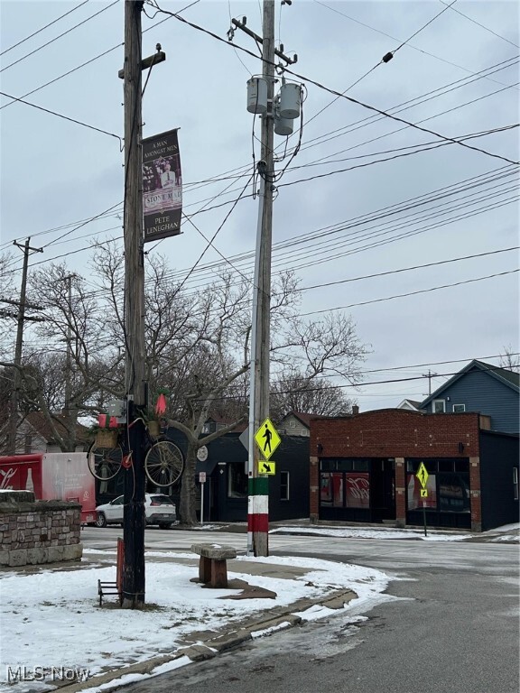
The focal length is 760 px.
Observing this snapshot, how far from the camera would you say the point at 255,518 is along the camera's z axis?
1656 centimetres

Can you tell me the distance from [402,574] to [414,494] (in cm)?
1929

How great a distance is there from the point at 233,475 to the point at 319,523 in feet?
18.8

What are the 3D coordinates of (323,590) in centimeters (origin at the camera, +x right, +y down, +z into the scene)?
(101, 388, 1203)

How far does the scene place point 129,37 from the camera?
1071 centimetres

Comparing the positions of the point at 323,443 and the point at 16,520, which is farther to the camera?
the point at 323,443

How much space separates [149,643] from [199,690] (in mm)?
1490

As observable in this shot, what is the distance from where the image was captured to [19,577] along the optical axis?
12438 millimetres

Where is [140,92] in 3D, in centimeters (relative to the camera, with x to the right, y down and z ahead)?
(-168, -357, 1064)

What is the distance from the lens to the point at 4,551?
45.8 ft

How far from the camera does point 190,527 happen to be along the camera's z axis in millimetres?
34656

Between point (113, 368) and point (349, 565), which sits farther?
point (113, 368)

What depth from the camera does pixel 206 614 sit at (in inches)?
382

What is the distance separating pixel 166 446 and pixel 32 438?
45860 mm

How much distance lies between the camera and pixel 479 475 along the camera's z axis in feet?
102

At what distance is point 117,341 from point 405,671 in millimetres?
28309

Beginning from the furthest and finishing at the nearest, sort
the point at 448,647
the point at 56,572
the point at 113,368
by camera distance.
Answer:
the point at 113,368 → the point at 56,572 → the point at 448,647

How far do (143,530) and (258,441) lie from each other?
651cm

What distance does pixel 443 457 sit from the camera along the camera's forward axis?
106ft

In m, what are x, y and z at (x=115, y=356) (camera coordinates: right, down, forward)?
(-7.21, 0.52, 37.62)

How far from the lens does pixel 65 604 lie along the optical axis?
392 inches

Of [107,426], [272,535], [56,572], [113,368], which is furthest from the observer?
[113,368]

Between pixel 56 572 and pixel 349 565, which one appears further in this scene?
pixel 349 565
